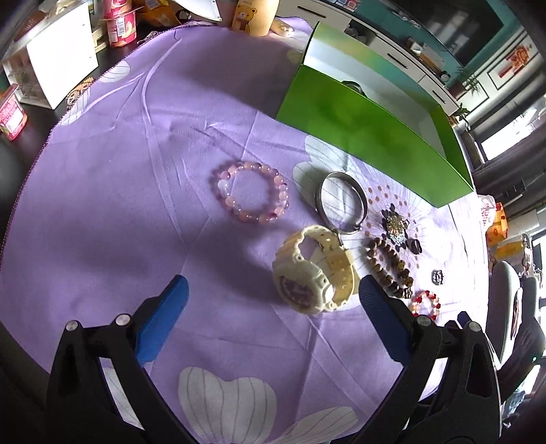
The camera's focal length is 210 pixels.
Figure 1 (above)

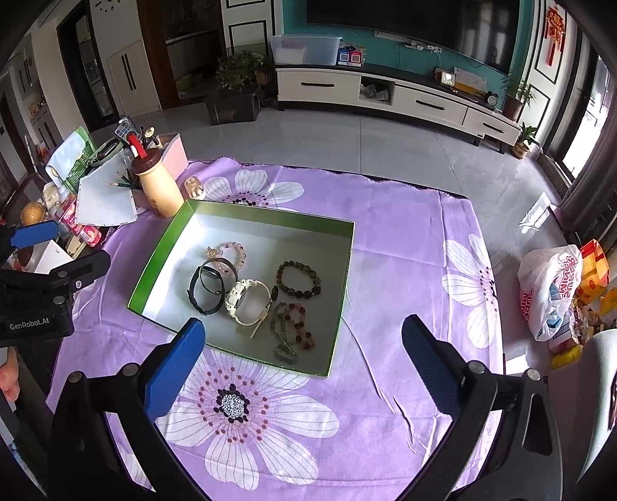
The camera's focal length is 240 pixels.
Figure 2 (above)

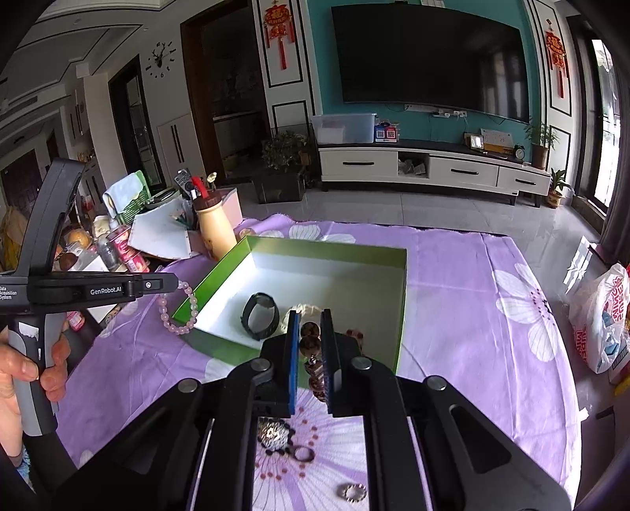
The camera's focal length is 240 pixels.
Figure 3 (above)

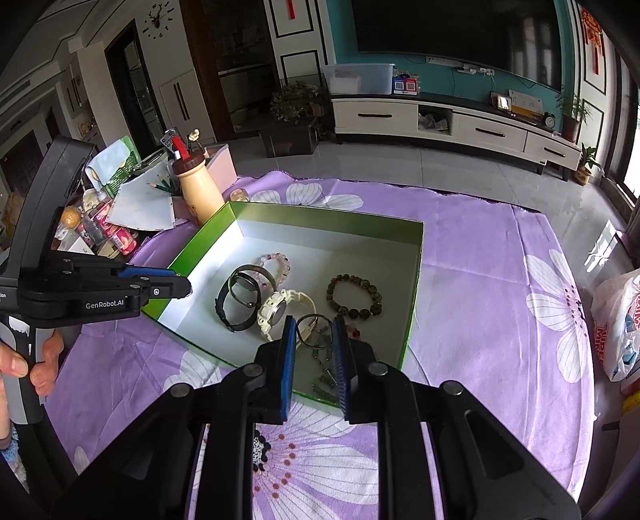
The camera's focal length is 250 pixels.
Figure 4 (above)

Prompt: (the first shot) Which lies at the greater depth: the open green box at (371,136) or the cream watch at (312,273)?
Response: The open green box.

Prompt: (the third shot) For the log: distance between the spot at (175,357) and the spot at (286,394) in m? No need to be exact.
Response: 0.33 m.

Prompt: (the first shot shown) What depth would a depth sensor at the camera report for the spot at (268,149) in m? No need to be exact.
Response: 0.19 m.

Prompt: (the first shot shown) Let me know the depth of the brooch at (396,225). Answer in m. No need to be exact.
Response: 0.21 m.

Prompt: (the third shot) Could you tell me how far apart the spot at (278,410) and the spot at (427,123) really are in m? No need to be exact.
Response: 2.19 m.

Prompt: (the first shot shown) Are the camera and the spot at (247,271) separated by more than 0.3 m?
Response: No.

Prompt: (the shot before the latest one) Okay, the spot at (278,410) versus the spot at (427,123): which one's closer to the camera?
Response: The spot at (278,410).

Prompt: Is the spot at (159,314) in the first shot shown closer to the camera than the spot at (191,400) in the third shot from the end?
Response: Yes.

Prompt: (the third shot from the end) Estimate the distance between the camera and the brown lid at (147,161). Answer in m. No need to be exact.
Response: 0.33 m.

